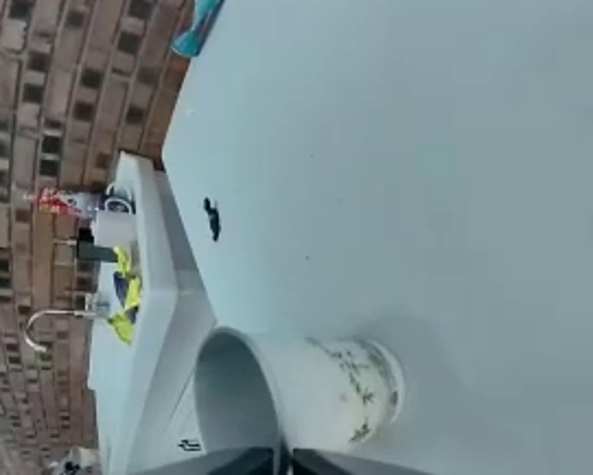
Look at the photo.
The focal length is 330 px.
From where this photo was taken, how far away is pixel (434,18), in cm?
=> 17.7 centimetres.
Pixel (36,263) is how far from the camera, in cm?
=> 77.9 centimetres.
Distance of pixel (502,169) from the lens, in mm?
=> 137 millimetres.
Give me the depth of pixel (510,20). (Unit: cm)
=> 13.9 centimetres.
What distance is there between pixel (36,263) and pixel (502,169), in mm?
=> 1047 millimetres.
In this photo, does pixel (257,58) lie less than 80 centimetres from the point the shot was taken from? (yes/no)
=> Yes.
